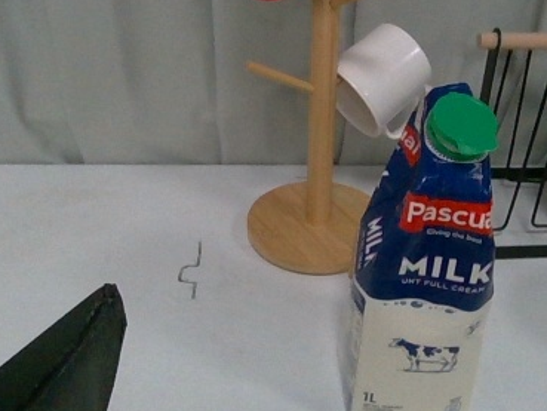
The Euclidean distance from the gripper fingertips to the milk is 20.2 centimetres.
